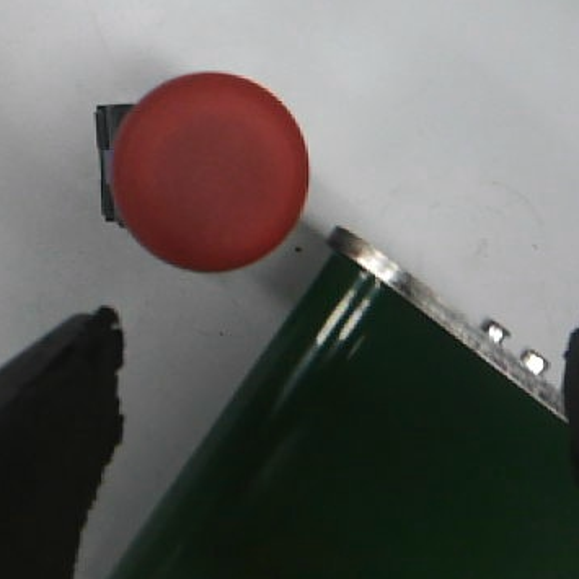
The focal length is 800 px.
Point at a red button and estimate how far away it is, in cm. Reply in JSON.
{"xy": [211, 170], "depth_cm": 15.5}
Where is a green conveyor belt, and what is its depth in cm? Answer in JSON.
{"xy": [366, 480], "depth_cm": 17.4}
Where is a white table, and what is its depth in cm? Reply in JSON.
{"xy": [512, 23], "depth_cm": 25.9}
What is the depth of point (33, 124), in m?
0.213
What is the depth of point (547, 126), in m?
0.266
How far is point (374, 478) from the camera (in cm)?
17.4
